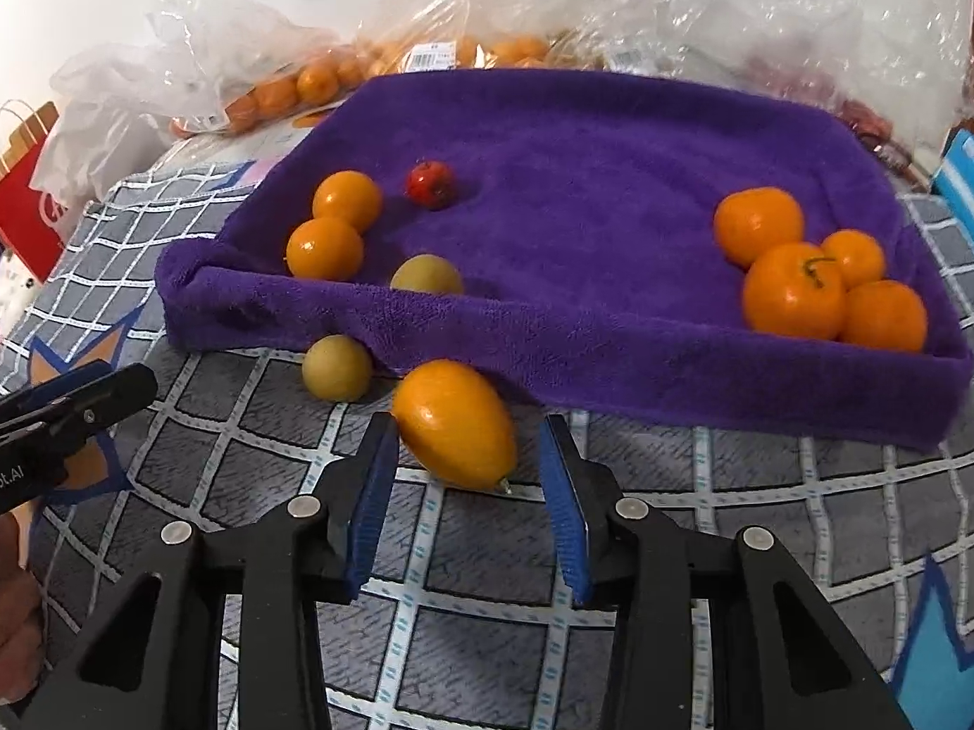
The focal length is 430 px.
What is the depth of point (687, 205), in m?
0.192
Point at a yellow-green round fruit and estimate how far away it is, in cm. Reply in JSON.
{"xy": [336, 365], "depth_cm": 14.1}
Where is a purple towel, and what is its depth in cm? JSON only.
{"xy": [606, 298], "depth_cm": 16.2}
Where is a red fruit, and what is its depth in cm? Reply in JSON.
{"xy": [430, 184], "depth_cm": 20.1}
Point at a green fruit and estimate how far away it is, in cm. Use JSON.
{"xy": [426, 272], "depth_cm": 14.7}
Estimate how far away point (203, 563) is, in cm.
6.0
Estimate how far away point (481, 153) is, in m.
0.241
